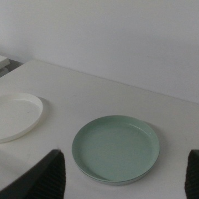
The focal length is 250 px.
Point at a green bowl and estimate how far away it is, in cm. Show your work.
Position in the image: (116, 148)
Endpoints: (72, 150), (159, 150)
Apparent size = 159 - 72 = 87 px
Real size: about 18.2 cm
Depth = focal length * real size / apparent size = 250 * 18.2 / 87 = 52.3 cm
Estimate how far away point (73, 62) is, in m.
0.859
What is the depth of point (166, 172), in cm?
49.7
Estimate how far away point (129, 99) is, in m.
0.689
